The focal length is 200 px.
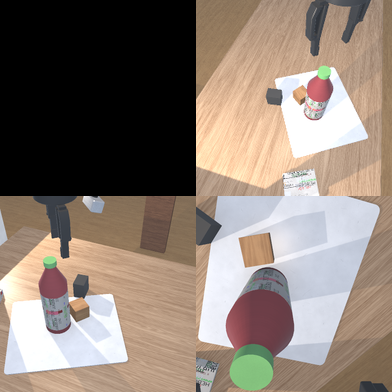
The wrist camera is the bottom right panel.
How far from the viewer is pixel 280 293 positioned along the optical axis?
0.724 ft

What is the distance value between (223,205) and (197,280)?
130 millimetres

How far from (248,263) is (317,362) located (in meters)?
0.241

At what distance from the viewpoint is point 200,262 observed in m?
0.329

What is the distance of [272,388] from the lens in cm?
41.7

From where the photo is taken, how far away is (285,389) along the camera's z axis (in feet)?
1.376

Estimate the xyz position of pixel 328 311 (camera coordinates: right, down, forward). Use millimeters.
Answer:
(63, 31, 369)

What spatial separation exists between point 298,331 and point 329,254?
5.87 inches

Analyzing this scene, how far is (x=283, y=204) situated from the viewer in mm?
309

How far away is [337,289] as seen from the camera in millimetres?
357

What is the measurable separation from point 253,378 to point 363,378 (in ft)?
4.899

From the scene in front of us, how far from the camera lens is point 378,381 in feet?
4.757

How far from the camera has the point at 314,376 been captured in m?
0.414

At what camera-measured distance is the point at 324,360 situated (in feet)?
1.315

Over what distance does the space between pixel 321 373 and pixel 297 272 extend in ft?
0.714

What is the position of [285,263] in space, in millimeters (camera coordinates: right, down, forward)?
(-14, -50, 337)

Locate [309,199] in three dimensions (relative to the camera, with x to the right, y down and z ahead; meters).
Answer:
(0.023, -0.146, 0.309)
